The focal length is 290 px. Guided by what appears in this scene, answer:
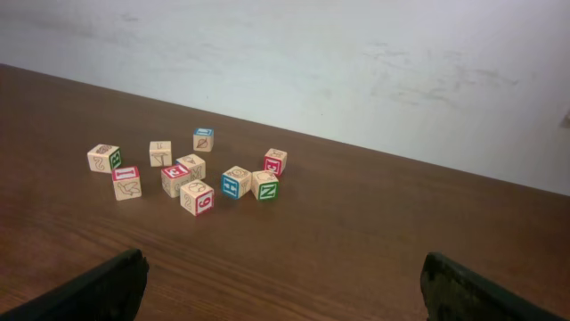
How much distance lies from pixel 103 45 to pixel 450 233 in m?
0.795

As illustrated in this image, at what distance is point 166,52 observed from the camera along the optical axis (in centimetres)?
63.4

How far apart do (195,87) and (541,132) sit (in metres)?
0.685

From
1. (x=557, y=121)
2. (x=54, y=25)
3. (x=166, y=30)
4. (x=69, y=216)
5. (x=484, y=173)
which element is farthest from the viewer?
(x=54, y=25)

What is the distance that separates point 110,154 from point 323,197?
314 millimetres

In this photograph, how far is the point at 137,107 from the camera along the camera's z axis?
0.644 meters

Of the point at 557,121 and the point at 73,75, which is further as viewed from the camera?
the point at 73,75

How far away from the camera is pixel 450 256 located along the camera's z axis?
14.15 inches

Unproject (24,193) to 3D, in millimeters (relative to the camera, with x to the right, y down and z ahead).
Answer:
(-322, 43, 357)

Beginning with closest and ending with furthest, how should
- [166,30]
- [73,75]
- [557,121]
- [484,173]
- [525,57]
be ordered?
[525,57] → [557,121] → [484,173] → [166,30] → [73,75]

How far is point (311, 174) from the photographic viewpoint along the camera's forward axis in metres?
0.491

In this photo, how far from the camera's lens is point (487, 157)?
55.4cm

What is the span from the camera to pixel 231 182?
398 millimetres

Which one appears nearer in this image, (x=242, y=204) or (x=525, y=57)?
(x=242, y=204)

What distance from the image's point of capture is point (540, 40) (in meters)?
0.452

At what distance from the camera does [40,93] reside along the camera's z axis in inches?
25.31

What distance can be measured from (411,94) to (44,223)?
58.7 cm

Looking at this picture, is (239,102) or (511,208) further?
(239,102)

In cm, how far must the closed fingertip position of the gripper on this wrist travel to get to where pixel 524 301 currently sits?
6.2

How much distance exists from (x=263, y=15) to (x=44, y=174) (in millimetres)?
441

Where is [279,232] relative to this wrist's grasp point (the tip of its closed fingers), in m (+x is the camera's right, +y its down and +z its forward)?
(-0.004, 0.055, 0.263)

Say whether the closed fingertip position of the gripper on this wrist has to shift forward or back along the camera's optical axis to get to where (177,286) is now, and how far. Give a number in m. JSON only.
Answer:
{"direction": "forward", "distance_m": 0.180}

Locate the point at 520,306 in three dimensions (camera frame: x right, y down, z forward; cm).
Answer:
(5.0, 3.1, 6.0)

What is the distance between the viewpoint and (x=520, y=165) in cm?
54.5

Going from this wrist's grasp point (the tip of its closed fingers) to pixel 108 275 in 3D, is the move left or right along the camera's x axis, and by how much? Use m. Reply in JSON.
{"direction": "left", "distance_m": 0.045}

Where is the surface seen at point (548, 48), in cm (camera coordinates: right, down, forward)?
(42.0, -17.5, 45.4)

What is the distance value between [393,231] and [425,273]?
319 millimetres
